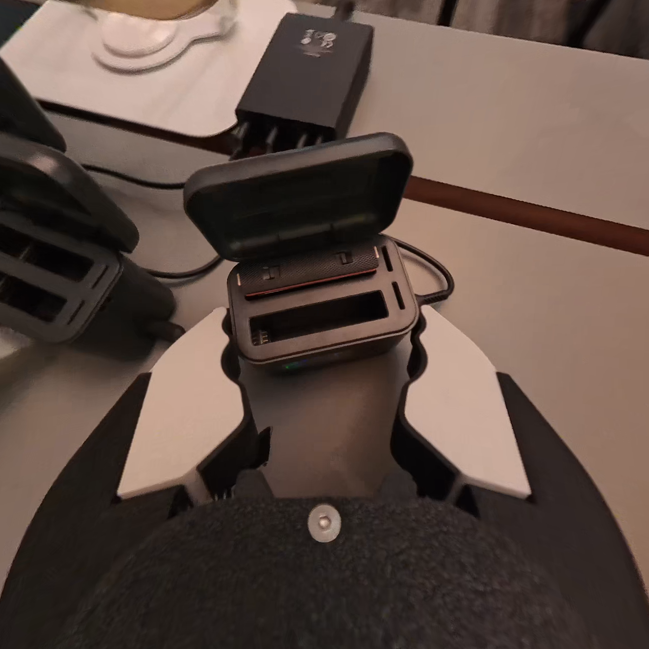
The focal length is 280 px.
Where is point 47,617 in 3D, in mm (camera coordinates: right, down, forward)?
(-42, 44, 42)

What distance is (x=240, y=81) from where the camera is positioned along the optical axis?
22.0 centimetres

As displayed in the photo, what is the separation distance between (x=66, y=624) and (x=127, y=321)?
0.124 meters

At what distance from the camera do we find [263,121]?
7.25 inches

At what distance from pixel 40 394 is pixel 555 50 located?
1.416ft

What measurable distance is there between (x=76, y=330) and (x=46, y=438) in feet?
0.274

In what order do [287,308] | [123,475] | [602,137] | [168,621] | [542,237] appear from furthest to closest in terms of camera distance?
1. [602,137]
2. [542,237]
3. [287,308]
4. [123,475]
5. [168,621]

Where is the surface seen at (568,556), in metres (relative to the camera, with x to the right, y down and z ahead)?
(0.042, 0.040, 0.049)

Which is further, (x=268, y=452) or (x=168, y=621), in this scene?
(x=268, y=452)

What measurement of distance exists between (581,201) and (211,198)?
8.96 inches

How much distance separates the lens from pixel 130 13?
116 millimetres

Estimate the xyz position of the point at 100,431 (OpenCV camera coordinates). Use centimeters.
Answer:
(-5.5, 2.6, 7.0)

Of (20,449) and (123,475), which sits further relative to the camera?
(20,449)

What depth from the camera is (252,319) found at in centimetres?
11.4

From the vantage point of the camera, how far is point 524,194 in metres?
0.187

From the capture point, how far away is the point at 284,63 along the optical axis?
19.1 cm

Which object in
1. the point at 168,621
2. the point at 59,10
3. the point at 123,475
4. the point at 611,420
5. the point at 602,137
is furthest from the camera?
the point at 59,10

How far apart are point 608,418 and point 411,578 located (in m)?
0.169

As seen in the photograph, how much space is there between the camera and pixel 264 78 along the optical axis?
18.8 cm

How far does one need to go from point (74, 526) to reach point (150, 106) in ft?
0.899

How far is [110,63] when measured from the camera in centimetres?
22.3

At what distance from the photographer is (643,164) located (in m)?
0.190

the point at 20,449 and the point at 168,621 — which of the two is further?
the point at 20,449
